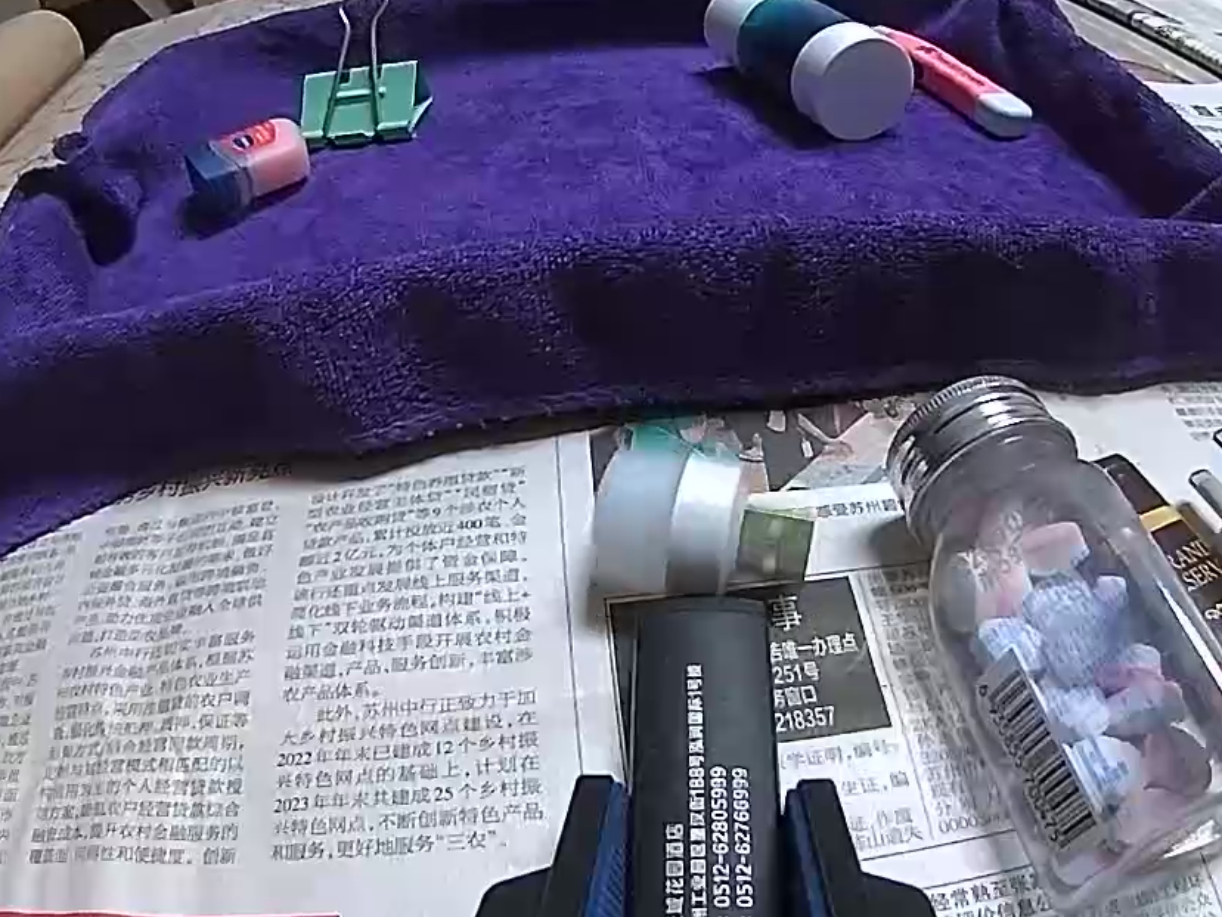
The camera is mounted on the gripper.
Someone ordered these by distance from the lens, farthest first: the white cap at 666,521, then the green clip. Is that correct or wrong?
wrong
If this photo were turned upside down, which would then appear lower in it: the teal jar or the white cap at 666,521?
the teal jar
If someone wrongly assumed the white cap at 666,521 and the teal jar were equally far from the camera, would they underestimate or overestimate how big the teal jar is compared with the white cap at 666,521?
underestimate
